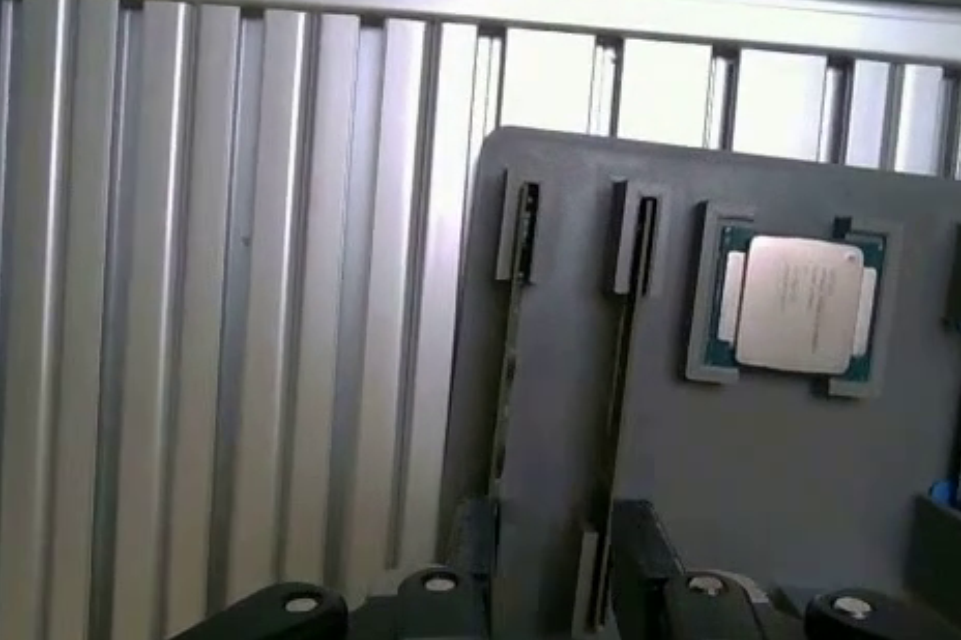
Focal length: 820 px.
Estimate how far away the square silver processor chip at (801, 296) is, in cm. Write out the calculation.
True span ≈ 4.1 cm
Edges: (791, 369), (809, 240)
Span in the image = sqrt((809 - 791)^2 + (369 - 240)^2) = 130 px
Distance = focal length * true span / span in the image = 820 * 4.1 / 130 = 25.9 cm
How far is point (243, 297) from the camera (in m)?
0.279
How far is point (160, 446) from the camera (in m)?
0.278
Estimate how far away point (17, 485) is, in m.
0.277
